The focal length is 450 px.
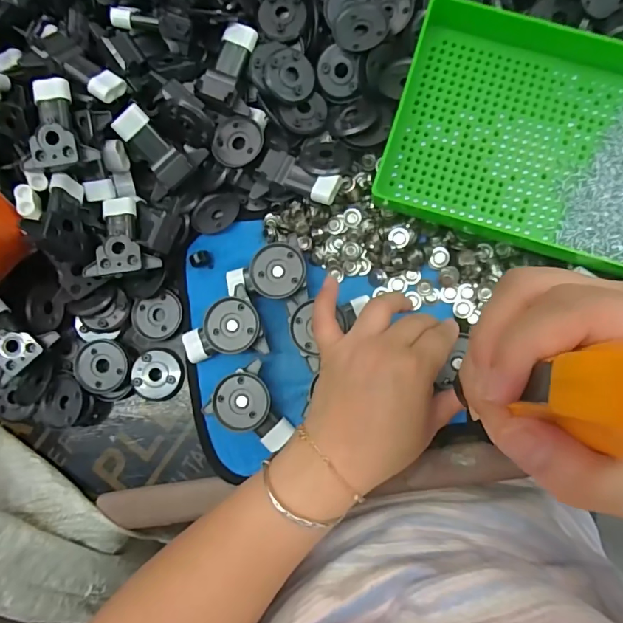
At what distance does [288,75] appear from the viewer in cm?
35.8

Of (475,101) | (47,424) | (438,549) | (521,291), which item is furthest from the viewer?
(47,424)

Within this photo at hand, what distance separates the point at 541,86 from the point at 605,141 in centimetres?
6.1

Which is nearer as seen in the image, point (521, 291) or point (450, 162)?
point (521, 291)

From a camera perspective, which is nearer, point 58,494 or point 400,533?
point 400,533

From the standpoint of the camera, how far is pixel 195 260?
366mm

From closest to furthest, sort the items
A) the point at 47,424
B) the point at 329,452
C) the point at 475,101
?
the point at 329,452 < the point at 475,101 < the point at 47,424

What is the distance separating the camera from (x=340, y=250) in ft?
1.19

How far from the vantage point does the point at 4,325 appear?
1.203 feet

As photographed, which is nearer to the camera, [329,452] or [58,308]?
[329,452]

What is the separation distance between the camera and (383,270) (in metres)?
0.35

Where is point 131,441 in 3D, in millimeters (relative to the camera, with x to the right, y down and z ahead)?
(-148, 107, 372)

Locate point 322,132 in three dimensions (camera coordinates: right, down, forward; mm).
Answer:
(9, -148, 373)

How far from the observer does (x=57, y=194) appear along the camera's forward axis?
0.34 m

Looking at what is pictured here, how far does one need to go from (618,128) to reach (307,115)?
0.758ft

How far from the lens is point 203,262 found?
369mm

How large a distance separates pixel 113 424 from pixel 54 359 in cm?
7.2

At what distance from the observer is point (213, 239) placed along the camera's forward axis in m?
0.38

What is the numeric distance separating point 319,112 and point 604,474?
0.33m

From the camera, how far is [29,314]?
38.7 centimetres

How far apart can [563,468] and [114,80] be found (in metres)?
0.38

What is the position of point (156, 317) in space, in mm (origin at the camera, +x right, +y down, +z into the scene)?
(-130, 5, 379)

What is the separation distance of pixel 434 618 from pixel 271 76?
1.246 feet
